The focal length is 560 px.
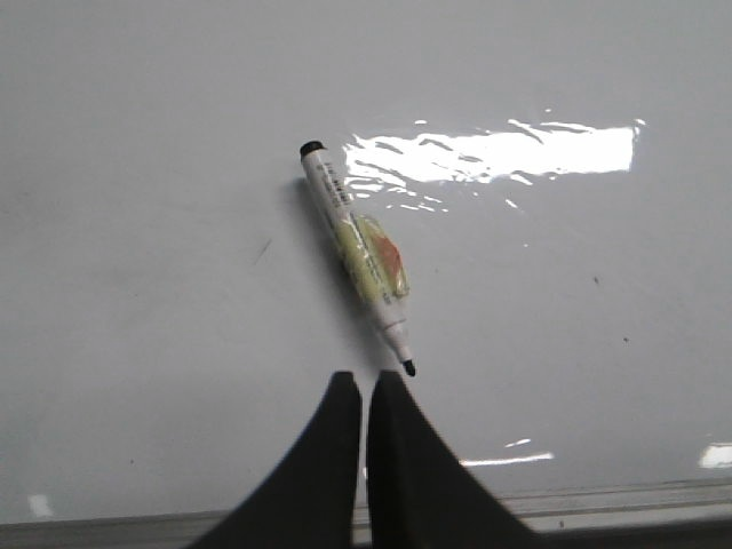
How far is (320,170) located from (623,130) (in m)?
0.186

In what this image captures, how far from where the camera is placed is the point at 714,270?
0.309 metres

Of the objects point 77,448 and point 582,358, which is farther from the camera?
point 582,358

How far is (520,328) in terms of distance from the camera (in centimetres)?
29.4

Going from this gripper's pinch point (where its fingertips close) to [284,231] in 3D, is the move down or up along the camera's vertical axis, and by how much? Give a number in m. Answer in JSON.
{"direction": "up", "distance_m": 0.044}

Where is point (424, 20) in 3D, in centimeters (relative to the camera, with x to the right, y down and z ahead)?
(3.6, -14.5, 35.5)

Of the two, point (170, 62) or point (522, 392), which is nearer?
point (522, 392)

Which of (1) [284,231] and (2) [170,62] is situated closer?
(1) [284,231]

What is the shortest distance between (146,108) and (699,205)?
12.53 inches

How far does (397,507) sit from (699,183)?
32.6 cm

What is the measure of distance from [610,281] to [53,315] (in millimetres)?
287

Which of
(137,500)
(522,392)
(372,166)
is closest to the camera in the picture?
(137,500)

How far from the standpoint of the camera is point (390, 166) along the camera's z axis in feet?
1.057

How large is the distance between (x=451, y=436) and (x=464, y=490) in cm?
21.0

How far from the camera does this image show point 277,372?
27.9cm

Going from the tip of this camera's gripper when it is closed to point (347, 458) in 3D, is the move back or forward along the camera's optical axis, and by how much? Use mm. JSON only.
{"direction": "back", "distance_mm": 35}

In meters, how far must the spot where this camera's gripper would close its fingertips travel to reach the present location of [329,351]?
0.170

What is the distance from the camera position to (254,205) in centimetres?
30.8

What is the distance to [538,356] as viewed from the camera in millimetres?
290

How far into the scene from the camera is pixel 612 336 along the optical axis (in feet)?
0.967

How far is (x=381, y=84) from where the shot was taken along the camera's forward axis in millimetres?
339

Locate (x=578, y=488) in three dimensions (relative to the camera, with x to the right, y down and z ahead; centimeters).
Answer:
(10.0, 11.2, 26.9)

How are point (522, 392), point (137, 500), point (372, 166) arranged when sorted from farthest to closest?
point (372, 166) > point (522, 392) > point (137, 500)

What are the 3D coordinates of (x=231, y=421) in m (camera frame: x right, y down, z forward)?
(-0.065, 0.081, 0.270)

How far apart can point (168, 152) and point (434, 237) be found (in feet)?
0.507

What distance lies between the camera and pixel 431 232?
31.0 cm

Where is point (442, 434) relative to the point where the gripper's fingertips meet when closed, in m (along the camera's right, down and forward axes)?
(0.037, 0.055, 0.158)
